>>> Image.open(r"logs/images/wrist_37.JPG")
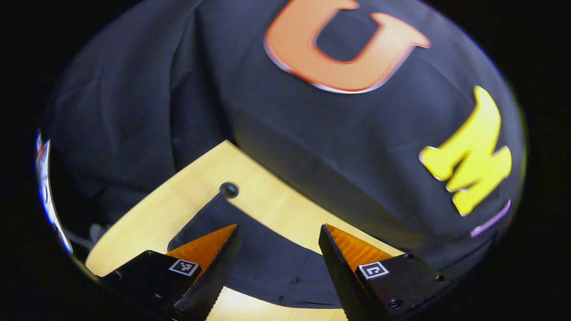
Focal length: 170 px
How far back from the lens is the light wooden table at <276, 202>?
47.3 centimetres

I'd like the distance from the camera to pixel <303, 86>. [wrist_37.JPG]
29.5 centimetres

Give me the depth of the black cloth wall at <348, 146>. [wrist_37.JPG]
33.6 centimetres

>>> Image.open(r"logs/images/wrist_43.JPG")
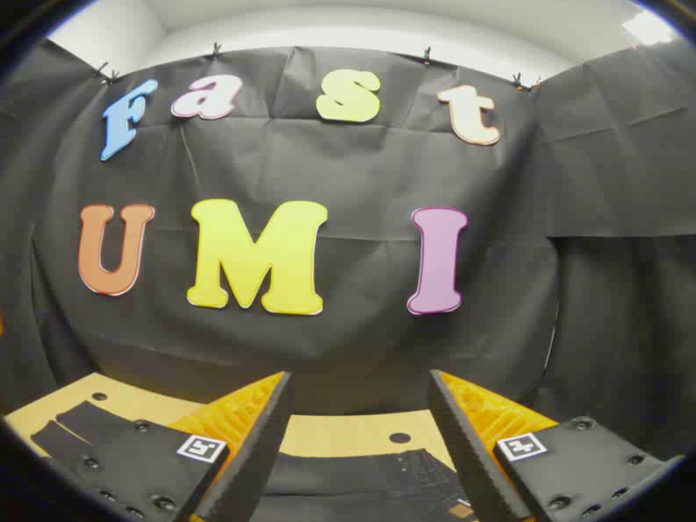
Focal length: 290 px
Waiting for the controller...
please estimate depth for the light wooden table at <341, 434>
54.7 centimetres

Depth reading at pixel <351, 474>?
38.4 centimetres

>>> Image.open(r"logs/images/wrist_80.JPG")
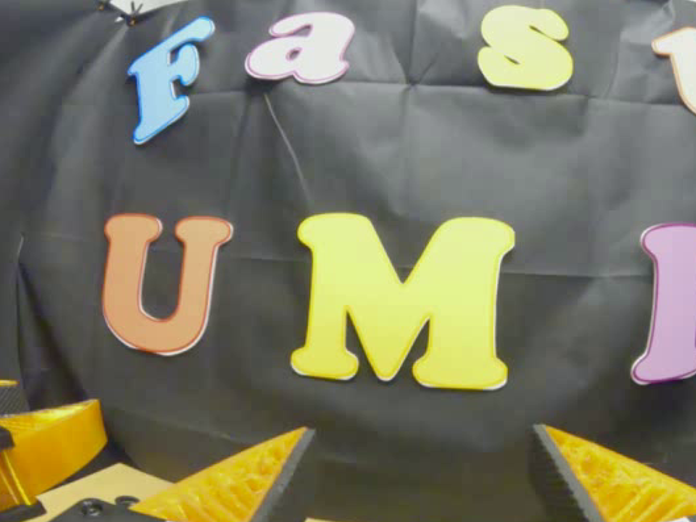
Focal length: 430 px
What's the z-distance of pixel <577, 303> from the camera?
56.0 centimetres

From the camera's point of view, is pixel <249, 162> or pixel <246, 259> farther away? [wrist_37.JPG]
pixel <249, 162>

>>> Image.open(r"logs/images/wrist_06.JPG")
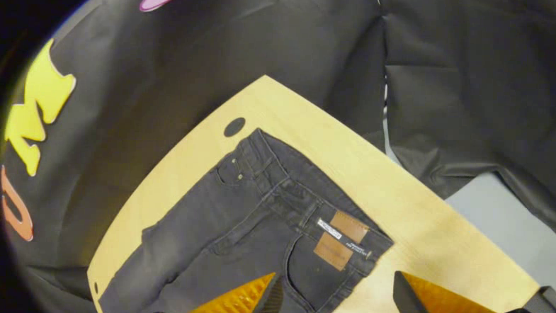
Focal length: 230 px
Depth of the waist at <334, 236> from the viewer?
19.9 centimetres

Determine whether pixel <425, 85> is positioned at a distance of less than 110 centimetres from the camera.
yes

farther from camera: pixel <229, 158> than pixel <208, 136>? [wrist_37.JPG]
no

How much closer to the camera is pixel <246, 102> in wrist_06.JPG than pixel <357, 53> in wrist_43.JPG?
25.8 centimetres

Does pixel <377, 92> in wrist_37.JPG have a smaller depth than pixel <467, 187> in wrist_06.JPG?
yes

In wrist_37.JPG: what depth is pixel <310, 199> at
52.2 centimetres

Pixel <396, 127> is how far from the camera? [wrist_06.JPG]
77.5 centimetres

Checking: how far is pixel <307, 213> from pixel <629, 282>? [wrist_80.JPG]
52.8 centimetres

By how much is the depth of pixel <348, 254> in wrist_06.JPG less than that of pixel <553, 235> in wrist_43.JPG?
53.8 centimetres

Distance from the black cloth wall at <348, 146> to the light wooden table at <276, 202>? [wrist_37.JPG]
27.7 centimetres

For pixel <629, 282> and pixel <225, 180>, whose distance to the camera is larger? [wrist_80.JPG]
pixel <225, 180>

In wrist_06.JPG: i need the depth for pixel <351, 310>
15.5 centimetres

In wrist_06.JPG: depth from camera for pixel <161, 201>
42.7 centimetres

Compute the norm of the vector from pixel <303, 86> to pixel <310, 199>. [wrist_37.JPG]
38.7 centimetres

